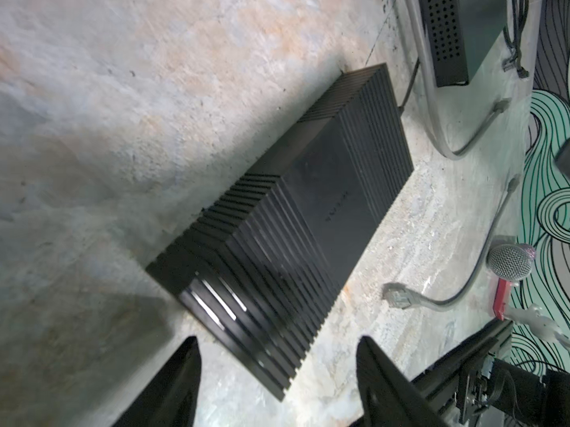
Q1. If this photo were printed and then turned round through a full circle, which side would the plug be on, right or left?
A1. Right

Q2. Which direction in the camera image, right or left, would you advise sending the gripper so it ends up nearer the plug?
A2. Right

Q3. Treating the picture as a map oriented with north at the top, which is further south: the switch or the plug?
A3. The plug

